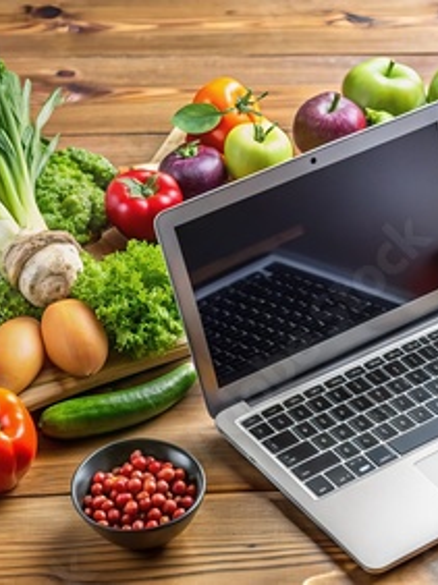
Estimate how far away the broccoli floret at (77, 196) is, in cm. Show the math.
Opposite edges: (81, 148), (81, 244)
Physical span ~ 13.3 cm
Apparent span = 244 - 148 = 96 px
Focal length ~ 1460 px
Distance = focal length * physical span / apparent span = 1460 * 13.3 / 96 = 202.3 cm
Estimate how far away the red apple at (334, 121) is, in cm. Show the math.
Opposite edges: (292, 135), (362, 108)
Physical span ~ 10.8 cm
Apparent span = sqrt((362 - 292)**2 + (135 - 108)**2) = 75 px
Distance = focal length * physical span / apparent span = 1460 * 10.8 / 75 = 210.2 cm
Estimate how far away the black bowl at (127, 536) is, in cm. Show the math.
Opposite edges: (70, 493), (205, 493)
Physical span ~ 14.0 cm
Apparent span = 205 - 70 = 135 px
Distance = focal length * physical span / apparent span = 1460 * 14.0 / 135 = 151.4 cm
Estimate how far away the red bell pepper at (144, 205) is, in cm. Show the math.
Opposite edges: (104, 200), (183, 200)
Physical span ~ 10.6 cm
Apparent span = 183 - 104 = 79 px
Distance = focal length * physical span / apparent span = 1460 * 10.6 / 79 = 195.9 cm
